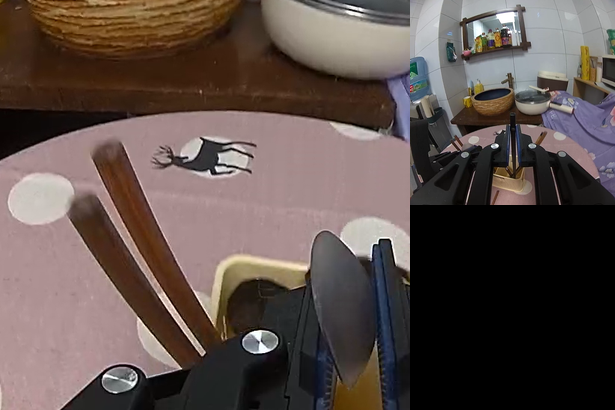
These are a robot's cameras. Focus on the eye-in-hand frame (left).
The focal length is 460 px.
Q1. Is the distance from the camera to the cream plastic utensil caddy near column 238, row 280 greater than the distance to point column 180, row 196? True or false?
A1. False.

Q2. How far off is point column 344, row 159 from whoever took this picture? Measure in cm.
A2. Roughly 48.3 centimeters.

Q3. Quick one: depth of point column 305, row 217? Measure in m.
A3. Roughly 0.419 meters.

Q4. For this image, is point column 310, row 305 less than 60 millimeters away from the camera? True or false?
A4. False.

